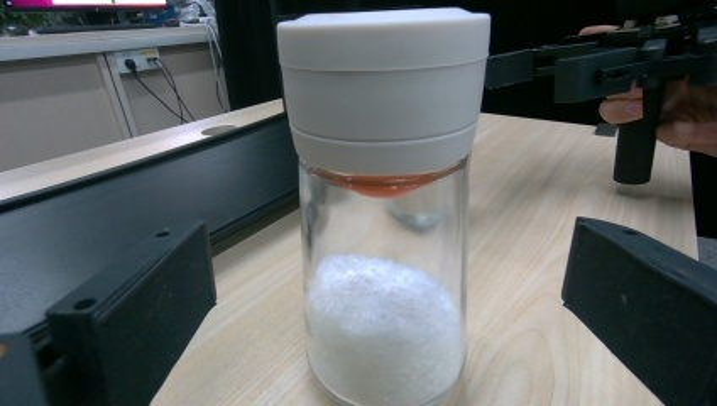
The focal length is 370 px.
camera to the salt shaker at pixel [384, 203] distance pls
around 11.0 cm
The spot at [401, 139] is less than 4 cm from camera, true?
no
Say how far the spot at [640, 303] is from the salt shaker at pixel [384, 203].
around 6.4 cm
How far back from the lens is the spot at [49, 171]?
around 43.0 cm
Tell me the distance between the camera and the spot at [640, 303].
around 7.1 cm
